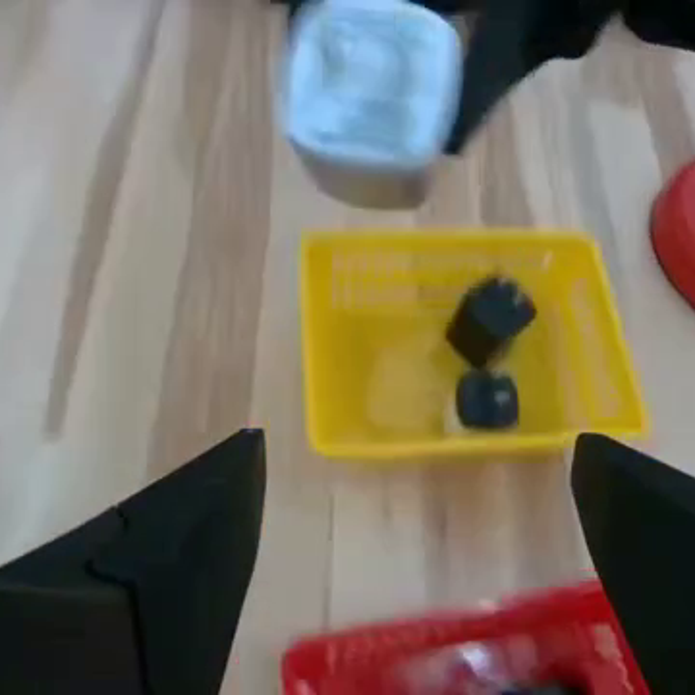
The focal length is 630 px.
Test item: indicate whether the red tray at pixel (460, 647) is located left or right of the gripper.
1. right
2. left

1. right

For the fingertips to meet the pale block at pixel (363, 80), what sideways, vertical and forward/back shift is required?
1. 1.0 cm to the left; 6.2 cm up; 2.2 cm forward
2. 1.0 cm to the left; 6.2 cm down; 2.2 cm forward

1. 1.0 cm to the left; 6.2 cm up; 2.2 cm forward

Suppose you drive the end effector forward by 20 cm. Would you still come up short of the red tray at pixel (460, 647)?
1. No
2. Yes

1. No

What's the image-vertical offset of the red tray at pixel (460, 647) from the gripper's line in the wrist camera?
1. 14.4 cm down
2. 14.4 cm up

1. 14.4 cm down

